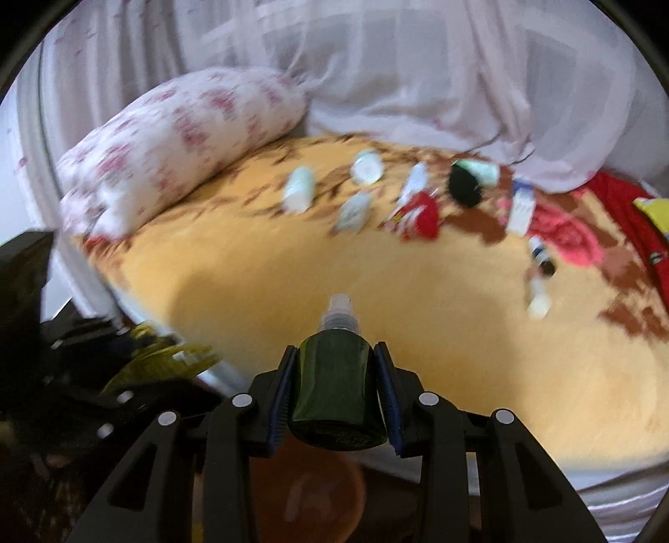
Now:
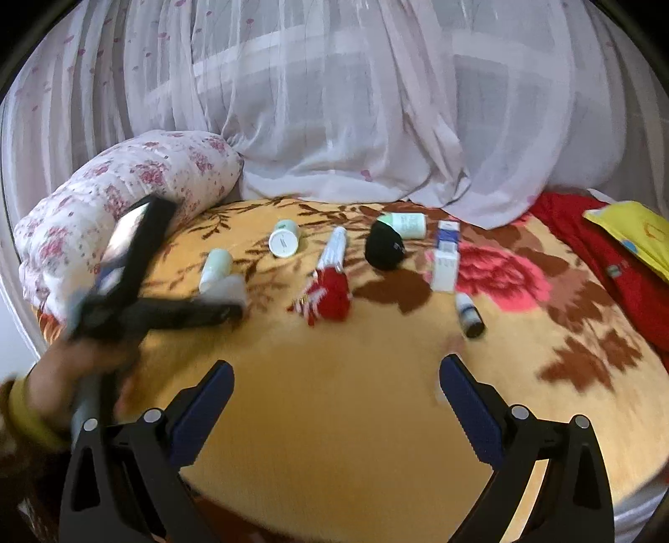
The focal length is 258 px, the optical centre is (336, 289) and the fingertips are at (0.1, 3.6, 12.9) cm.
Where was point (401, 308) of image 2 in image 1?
[484, 239]
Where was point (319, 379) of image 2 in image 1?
[427, 281]
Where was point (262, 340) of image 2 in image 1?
[361, 247]
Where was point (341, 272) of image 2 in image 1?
[432, 200]
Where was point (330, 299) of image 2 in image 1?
[425, 219]
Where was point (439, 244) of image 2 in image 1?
[514, 192]
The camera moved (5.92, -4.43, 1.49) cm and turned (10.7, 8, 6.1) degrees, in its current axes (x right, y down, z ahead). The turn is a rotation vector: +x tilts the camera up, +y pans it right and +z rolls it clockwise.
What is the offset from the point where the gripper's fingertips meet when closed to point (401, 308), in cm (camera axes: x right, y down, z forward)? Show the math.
Same point in image 1: (484, 239)
Lens distortion: too large to triangulate
Estimated depth ~ 29.6 cm
Right of the camera = (x - centre x) * depth / focal length = (401 - 336) * 29.6 / 258 = 7.5 cm
Down from the camera = (y - centre y) * depth / focal length = (308 - 289) * 29.6 / 258 = 2.2 cm
From the fingertips = (right, down, depth) - fingertips = (7.5, 2.2, 29.6) - (0.1, 3.6, 12.9) = (7.4, -1.4, 16.7) cm
If I closed now, would that point be between the fingertips? no
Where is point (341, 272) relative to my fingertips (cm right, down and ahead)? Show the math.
Same point in image 1: (432, 200)
Lens distortion: too large to triangulate
Estimated depth ~ 28.3 cm
Right of the camera = (x - centre x) * depth / focal length = (341 - 336) * 28.3 / 258 = 0.5 cm
Down from the camera = (y - centre y) * depth / focal length = (272 - 289) * 28.3 / 258 = -1.9 cm
From the fingertips = (right, down, depth) - fingertips = (0.5, -1.9, 28.3) - (0.1, 3.6, 12.9) = (0.4, -5.5, 15.4) cm
If I closed now, would that point be between the fingertips? no
